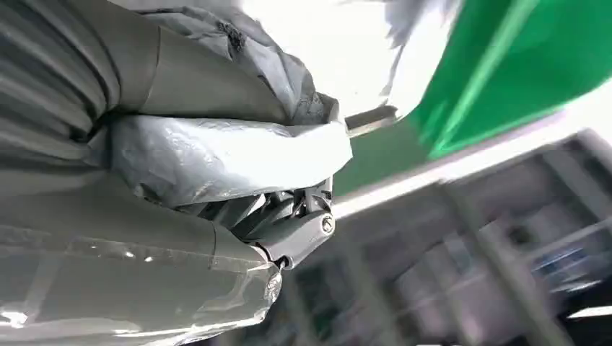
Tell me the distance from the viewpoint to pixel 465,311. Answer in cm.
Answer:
299 cm
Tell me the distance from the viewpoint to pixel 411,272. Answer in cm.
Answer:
318 cm
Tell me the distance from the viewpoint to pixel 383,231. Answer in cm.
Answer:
333 cm
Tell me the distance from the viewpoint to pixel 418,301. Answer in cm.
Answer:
305 cm
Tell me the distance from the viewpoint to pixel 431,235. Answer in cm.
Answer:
330 cm
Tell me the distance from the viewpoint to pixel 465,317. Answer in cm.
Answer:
296 cm
